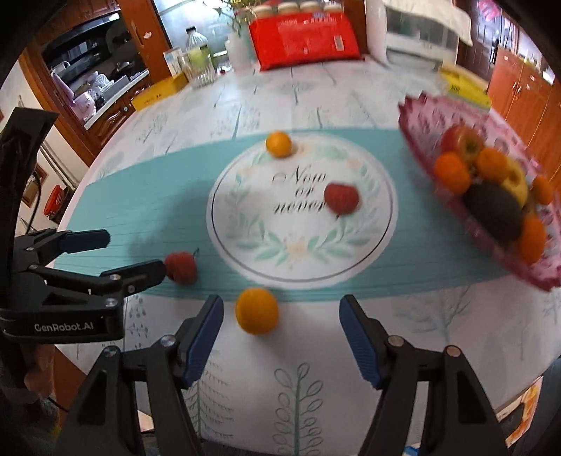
<question>What's the camera's distance to point [180, 202]? No need to be exact.</question>
<answer>Approximately 24 cm.</answer>
<question>From the camera's point of view, which is nearer: point [240, 308] or point [187, 370]?</question>
<answer>Point [187, 370].</answer>
<question>Which object, the pink scalloped bowl or point [271, 360], has more distance to the camera?</question>
<answer>The pink scalloped bowl.</answer>
